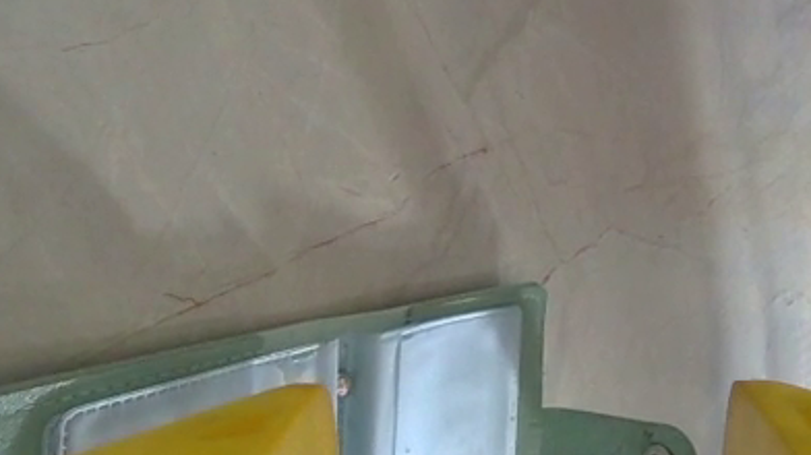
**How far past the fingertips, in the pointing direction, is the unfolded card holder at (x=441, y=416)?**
~8.3cm

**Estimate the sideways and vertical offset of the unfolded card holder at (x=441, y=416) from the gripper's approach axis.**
left 2.1cm, then down 8.5cm

